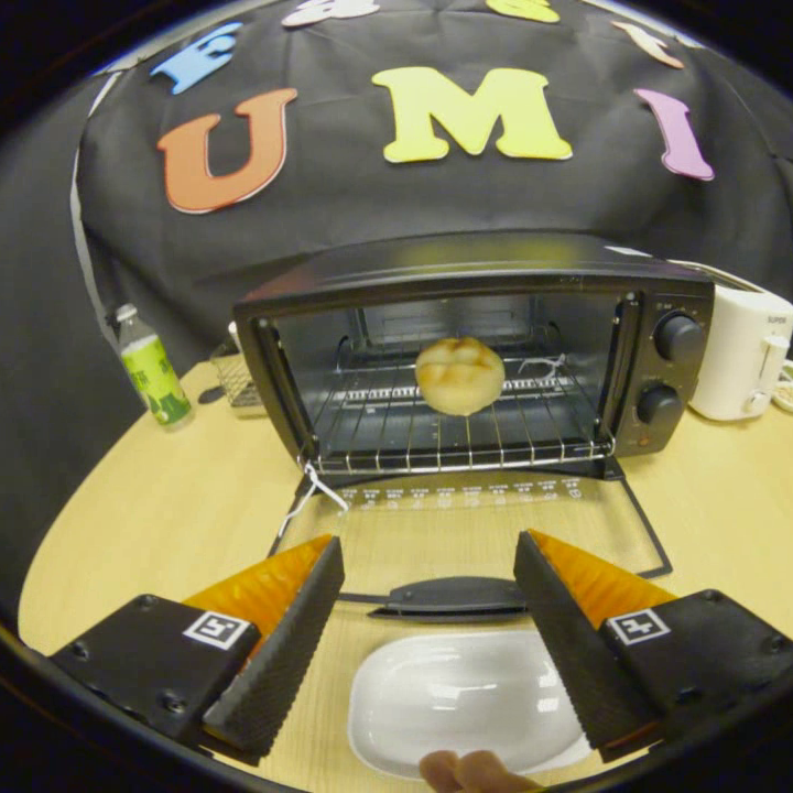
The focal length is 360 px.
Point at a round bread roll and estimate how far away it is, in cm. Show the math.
Position in the image: (460, 376)
Edges: (414, 377), (504, 377)
Size in pixels = 504 - 414 = 90 px
Real size: about 6.5 cm
Distance = focal length * real size / size in pixels = 360 * 6.5 / 90 = 26.0 cm
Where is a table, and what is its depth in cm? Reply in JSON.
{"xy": [177, 518], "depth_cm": 27.3}
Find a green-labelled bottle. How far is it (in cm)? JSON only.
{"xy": [153, 369], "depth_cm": 35.6}
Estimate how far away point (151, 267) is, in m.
0.497
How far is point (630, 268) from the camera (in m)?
0.184
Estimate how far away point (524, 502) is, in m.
0.269
